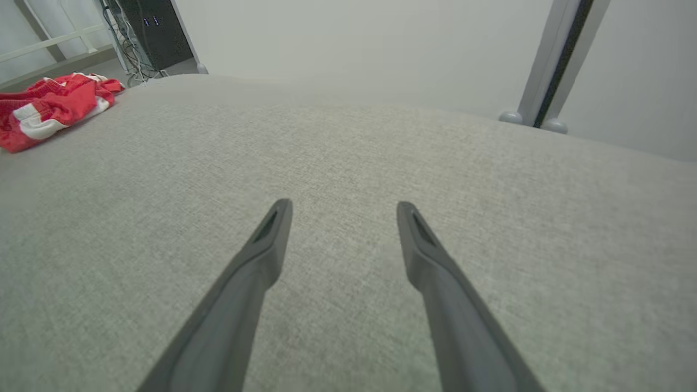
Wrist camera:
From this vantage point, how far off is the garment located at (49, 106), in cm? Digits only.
30.2
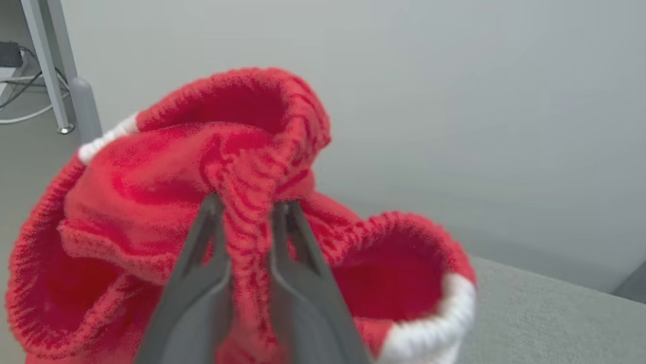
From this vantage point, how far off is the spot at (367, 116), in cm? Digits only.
69.8
